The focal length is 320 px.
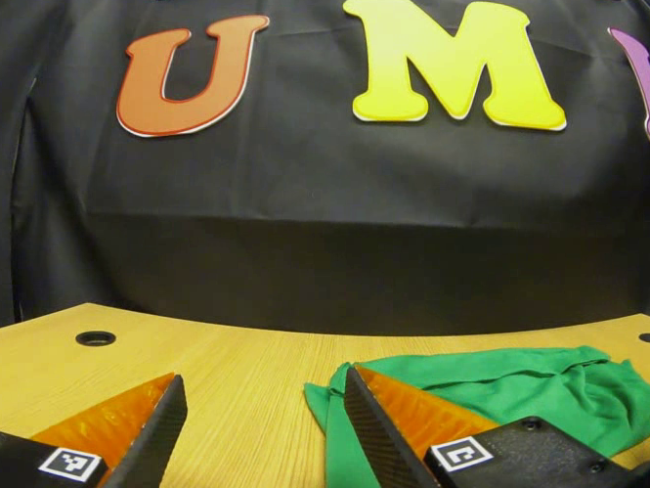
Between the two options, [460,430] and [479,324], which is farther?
[479,324]

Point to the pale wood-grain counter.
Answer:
(244, 483)

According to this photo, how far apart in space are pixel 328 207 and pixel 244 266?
0.474ft

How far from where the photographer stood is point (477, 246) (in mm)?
387

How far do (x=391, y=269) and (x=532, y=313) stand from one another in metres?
0.249

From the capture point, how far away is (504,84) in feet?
1.177

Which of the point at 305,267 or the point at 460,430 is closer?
the point at 460,430

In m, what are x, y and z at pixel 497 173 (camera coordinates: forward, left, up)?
(0.375, -0.240, 0.105)

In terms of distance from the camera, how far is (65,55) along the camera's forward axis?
374mm

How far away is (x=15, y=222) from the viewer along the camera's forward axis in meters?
0.396

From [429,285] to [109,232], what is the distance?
49.5 cm

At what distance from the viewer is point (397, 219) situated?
390 millimetres

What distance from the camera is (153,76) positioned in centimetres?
41.0

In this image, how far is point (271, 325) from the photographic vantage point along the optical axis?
0.423m

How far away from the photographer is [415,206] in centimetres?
38.8

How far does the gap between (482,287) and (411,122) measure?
10.60 inches

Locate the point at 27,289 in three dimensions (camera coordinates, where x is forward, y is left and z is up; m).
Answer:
(0.419, 0.600, -0.118)
